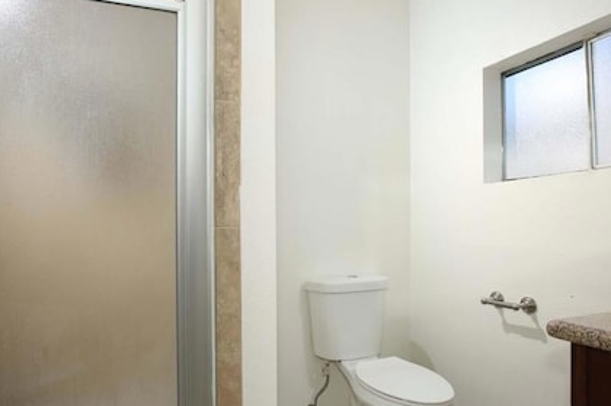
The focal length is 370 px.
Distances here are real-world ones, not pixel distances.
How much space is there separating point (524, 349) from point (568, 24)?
1.38m

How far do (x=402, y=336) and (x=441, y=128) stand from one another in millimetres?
1259

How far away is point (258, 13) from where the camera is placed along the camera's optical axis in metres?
1.23

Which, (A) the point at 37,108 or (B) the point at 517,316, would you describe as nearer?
(A) the point at 37,108

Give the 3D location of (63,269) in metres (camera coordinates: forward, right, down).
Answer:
(1.04, -0.72, 0.20)

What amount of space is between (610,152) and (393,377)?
129 centimetres

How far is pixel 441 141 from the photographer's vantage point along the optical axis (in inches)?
87.1

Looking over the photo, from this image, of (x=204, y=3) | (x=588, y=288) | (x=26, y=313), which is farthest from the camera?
(x=588, y=288)

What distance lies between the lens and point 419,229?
2334 millimetres

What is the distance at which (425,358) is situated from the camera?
7.33 feet

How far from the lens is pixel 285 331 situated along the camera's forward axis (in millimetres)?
2016

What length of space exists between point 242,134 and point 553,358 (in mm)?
1554

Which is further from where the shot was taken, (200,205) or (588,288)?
(588,288)

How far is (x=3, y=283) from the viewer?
3.23 ft

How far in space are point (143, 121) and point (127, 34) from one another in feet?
0.90

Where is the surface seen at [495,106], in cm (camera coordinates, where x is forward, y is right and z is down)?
(206, 97, -49)

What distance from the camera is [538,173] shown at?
6.28ft

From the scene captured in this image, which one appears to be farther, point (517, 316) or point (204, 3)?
point (517, 316)

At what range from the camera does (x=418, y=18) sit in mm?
2388

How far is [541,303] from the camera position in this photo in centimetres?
168

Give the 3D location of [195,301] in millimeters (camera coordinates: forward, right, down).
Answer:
(1167, -359, 321)

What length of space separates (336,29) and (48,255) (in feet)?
6.22

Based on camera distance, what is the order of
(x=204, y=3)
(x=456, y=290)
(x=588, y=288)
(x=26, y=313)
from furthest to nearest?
(x=456, y=290) → (x=588, y=288) → (x=204, y=3) → (x=26, y=313)
